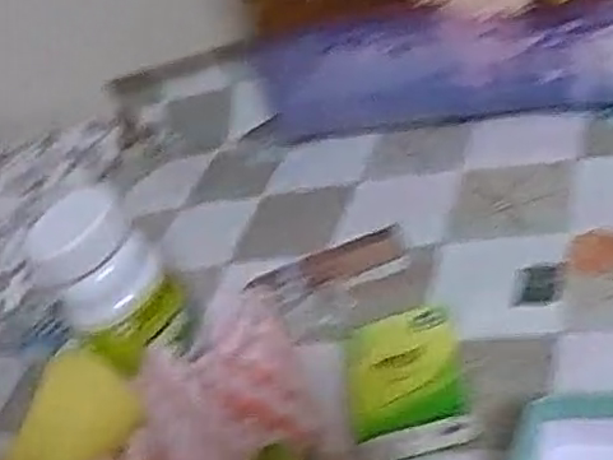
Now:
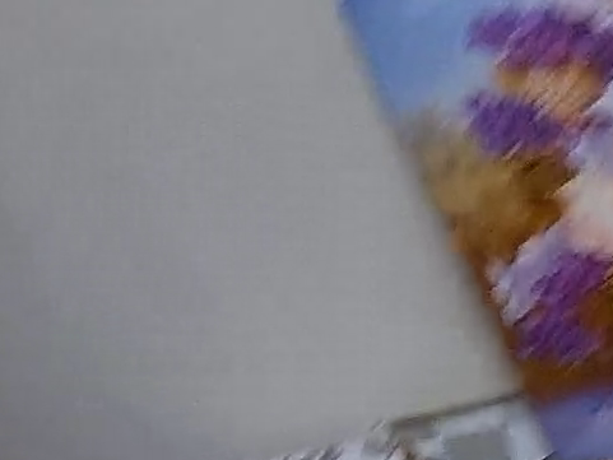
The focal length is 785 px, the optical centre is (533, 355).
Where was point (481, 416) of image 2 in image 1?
[209, 74]
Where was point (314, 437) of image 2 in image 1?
[40, 124]
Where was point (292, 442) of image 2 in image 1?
[18, 130]
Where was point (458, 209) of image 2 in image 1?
out of view
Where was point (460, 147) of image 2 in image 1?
out of view
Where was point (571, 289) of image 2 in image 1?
out of view
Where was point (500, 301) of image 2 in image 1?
out of view
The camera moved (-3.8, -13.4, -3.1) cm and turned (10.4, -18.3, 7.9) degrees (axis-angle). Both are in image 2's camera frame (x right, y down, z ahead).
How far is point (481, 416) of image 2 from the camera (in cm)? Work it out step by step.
In image 1: (209, 74)
Lens distortion: too large to triangulate
Estimated depth ≈ 65.0 cm
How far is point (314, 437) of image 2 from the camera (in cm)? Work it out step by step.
In image 1: (40, 124)
Lens distortion: too large to triangulate
Estimated depth ≈ 82.6 cm
